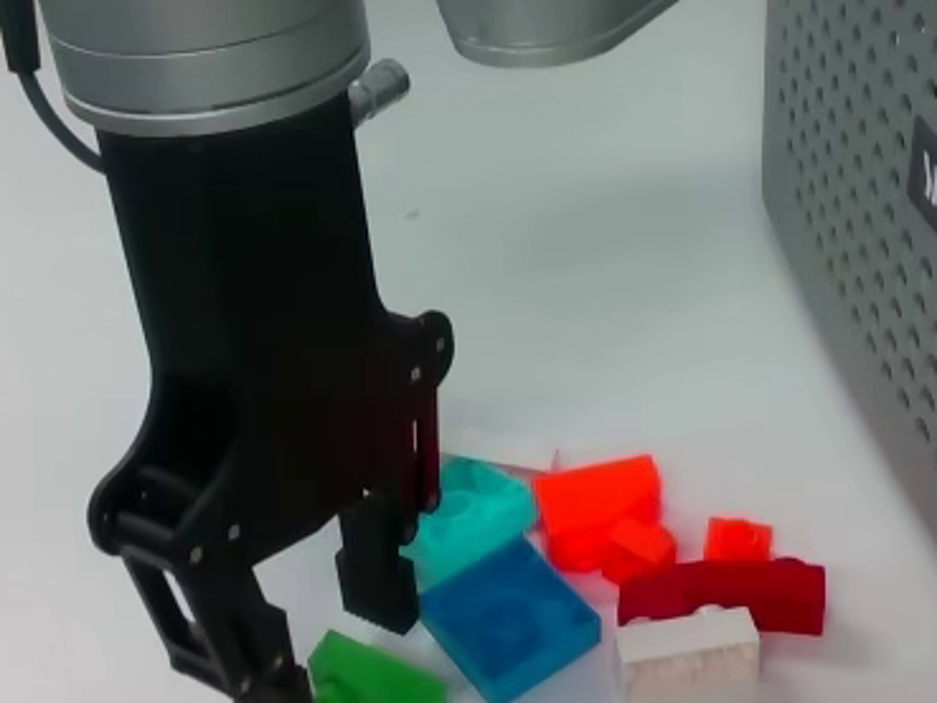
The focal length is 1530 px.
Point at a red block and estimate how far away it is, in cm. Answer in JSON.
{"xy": [780, 590], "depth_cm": 36.1}
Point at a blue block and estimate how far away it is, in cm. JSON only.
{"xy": [504, 615], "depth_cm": 36.4}
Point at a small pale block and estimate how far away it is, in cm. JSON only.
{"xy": [707, 650], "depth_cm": 35.2}
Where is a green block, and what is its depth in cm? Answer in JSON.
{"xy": [369, 689], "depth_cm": 34.9}
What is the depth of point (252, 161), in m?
0.258
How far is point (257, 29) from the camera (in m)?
0.246
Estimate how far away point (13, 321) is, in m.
0.477
